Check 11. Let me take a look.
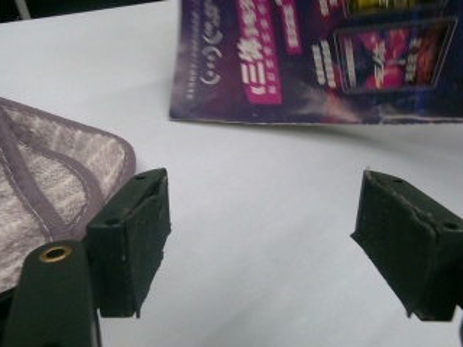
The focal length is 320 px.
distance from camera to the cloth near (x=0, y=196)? 13.0 centimetres
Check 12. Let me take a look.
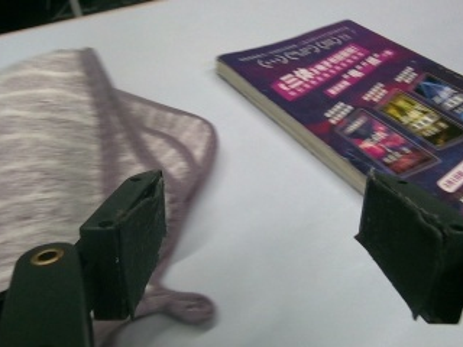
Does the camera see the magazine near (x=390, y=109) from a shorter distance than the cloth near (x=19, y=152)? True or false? false
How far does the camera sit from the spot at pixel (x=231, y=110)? 25.9 centimetres
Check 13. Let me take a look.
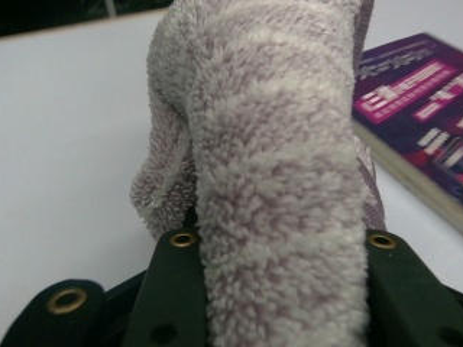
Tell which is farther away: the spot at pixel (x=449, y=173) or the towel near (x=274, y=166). the spot at pixel (x=449, y=173)
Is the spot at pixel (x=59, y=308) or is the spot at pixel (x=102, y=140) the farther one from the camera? the spot at pixel (x=102, y=140)
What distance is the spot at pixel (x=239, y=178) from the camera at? 6.2 centimetres
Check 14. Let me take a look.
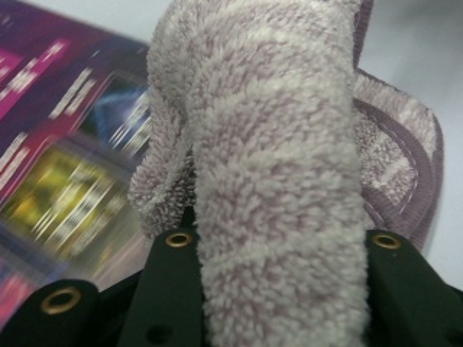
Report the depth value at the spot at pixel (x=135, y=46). 17.1 centimetres
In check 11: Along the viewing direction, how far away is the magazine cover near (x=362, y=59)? 20.4 centimetres
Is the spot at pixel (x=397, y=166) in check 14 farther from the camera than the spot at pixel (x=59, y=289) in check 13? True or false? true
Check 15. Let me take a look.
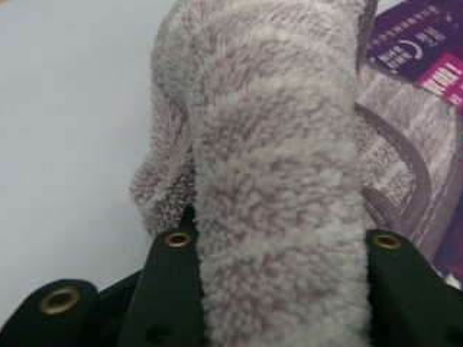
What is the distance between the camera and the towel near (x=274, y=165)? 5.8 centimetres
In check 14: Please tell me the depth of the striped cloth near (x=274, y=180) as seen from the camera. 5.9 centimetres
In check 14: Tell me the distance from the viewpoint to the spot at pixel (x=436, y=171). 12.0 centimetres
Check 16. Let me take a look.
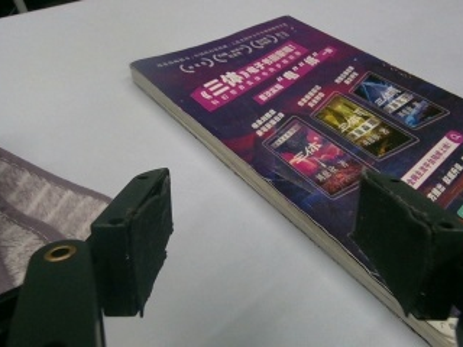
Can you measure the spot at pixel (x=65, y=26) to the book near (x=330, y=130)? 27.8 centimetres
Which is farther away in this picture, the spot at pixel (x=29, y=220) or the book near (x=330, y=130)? the book near (x=330, y=130)
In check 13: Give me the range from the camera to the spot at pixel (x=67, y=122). 22.4 centimetres
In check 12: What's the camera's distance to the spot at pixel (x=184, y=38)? 33.6 centimetres
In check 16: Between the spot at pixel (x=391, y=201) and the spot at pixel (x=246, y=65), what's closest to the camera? the spot at pixel (x=391, y=201)
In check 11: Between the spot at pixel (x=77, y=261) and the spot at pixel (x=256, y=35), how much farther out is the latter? 16.2 centimetres
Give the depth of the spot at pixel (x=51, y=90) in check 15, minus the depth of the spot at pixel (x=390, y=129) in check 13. -4.6 centimetres
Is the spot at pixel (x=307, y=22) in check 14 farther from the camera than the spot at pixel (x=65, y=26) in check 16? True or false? false
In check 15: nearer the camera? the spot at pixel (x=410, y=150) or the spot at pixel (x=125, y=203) the spot at pixel (x=410, y=150)
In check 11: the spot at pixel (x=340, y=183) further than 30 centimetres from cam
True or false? false
